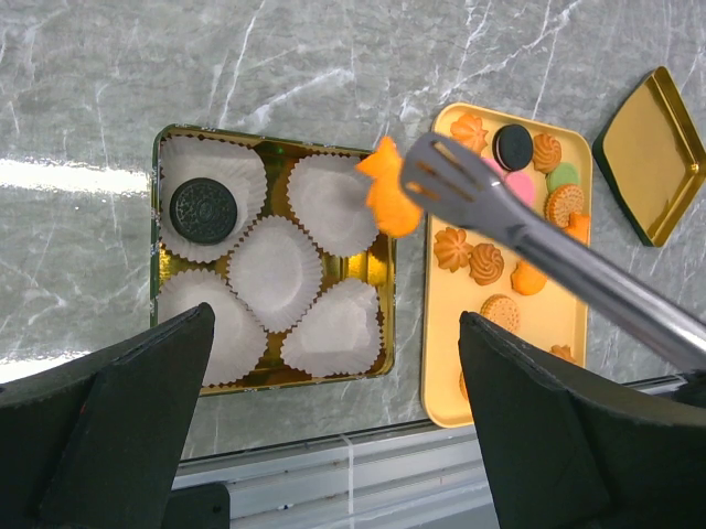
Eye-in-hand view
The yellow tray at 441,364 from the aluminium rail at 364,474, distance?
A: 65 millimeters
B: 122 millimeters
B
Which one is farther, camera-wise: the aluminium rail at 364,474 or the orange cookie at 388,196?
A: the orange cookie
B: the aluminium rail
B
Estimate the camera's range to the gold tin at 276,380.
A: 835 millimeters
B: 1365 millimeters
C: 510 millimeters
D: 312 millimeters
D
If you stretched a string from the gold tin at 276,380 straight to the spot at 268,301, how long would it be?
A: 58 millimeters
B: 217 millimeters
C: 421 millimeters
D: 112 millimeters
A
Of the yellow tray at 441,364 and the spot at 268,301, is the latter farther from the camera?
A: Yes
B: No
B
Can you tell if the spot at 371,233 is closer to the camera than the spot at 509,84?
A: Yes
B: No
A
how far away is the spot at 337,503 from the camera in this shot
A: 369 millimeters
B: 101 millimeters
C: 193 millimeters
A
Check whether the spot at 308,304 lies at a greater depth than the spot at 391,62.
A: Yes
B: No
B
